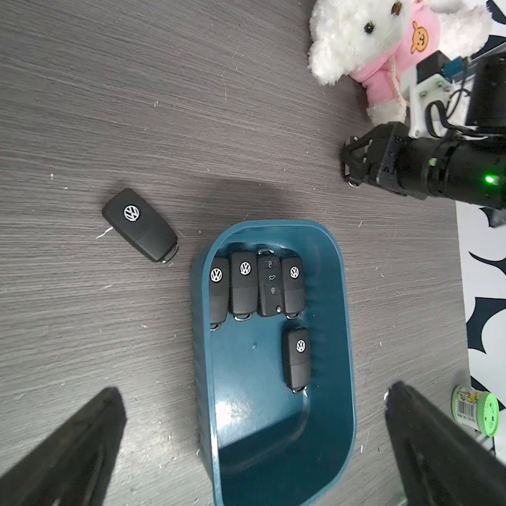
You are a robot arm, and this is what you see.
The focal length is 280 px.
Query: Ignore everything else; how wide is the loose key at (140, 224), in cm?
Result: Best guess: 3.5 cm.
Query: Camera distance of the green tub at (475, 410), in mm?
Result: Its depth is about 519 mm.
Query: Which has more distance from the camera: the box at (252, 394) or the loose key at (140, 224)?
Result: The box is the farther one.
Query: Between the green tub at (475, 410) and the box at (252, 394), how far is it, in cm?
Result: Roughly 48.2 cm.
